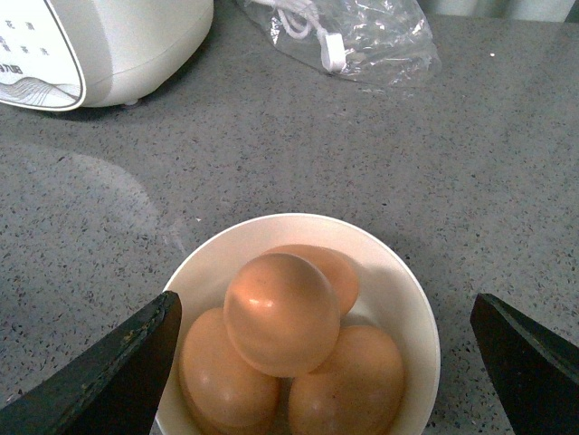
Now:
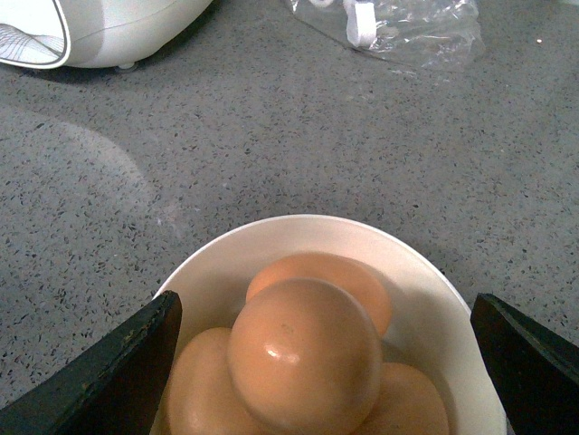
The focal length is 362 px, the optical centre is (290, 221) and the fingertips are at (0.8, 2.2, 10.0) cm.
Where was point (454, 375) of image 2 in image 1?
[409, 333]
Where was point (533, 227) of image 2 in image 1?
[485, 214]
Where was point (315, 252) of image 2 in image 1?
[296, 245]
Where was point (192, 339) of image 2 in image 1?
[197, 318]
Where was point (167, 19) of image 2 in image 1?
[166, 60]
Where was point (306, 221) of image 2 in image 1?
[288, 219]
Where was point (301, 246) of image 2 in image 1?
[285, 240]
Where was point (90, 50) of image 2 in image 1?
[101, 92]
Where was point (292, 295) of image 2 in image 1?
[268, 263]
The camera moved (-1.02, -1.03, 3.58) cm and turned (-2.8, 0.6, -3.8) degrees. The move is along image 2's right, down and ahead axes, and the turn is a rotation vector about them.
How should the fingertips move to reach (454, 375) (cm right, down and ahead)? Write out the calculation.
In image 1: (409, 333)
Lens distortion: small
Without the rotation = (409, 333) rotated by (2.8, -0.6, 3.8) degrees = (396, 321)
Disparity in x = 396 - 454 = -58 px
Pixels from centre = 396 - 290 = 106 px
Depth = (focal length · move right - pixels from centre · move ahead) / disparity = (362 · (-1.02) - 106 · 3.58) / (-58) = (-369.24 - 379.48) / (-58) = -748.72 / (-58) = 12.9 cm
Right of the camera = (x - centre x) · depth / focal length = (454 - 290) · 12.9 / 362 = 5.8 cm
Down from the camera = (y - centre y) · depth / focal length = (375 - 221) · 12.9 / 362 = 5.5 cm
From the fingertips = (right, down, depth) - fingertips = (5.8, 5.5, 12.9) - (0.8, 2.2, 10.0) = (5.0, 3.3, 2.9) cm
Is that point where the fingertips would close? no
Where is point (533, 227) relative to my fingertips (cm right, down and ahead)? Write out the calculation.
In image 1: (485, 214)
Lens distortion: small
Without the rotation = (485, 214) rotated by (2.8, -0.6, 3.8) degrees = (481, 209)
Disparity in x = 481 - 533 = -52 px
Pixels from centre = 481 - 290 = 191 px
Depth = (focal length · move right - pixels from centre · move ahead) / disparity = (362 · (-1.02) - 191 · 3.58) / (-52) = (-369.24 - 683.78) / (-52) = -1053.02 / (-52) = 20.3 cm
Right of the camera = (x - centre x) · depth / focal length = (533 - 290) · 20.3 / 362 = 13.6 cm
Down from the camera = (y - centre y) · depth / focal length = (227 - 221) · 20.3 / 362 = 0.3 cm
From the fingertips = (right, down, depth) - fingertips = (13.6, 0.3, 20.3) - (0.8, 2.2, 10.0) = (12.8, -1.9, 10.3) cm
Is that point where the fingertips would close? no
